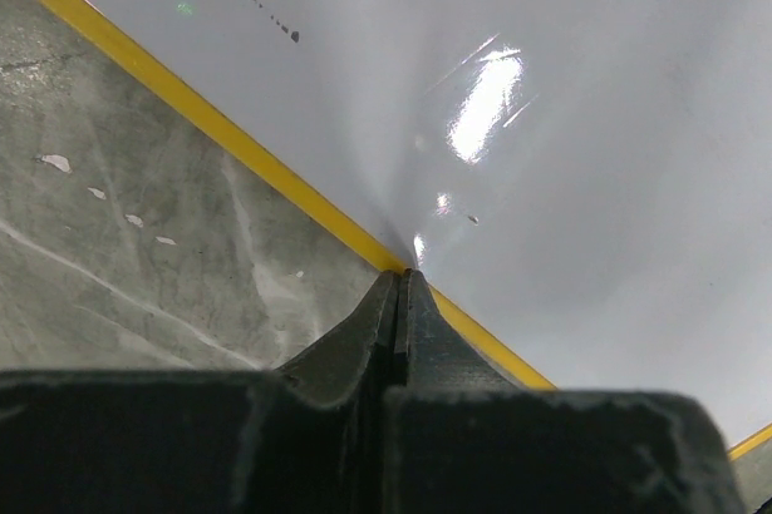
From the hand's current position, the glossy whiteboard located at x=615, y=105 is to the right.
